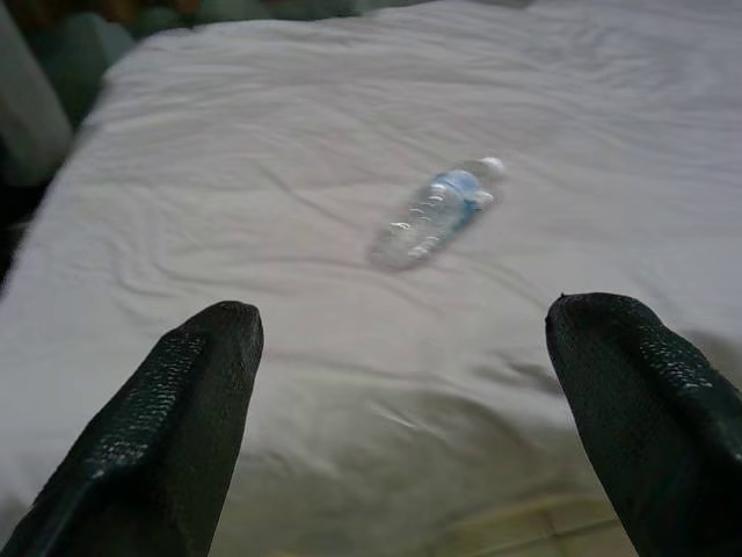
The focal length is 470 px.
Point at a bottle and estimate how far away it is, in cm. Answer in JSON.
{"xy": [444, 205], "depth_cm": 48.3}
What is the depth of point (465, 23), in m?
0.944
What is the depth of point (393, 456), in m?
0.366
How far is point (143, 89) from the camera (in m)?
0.825
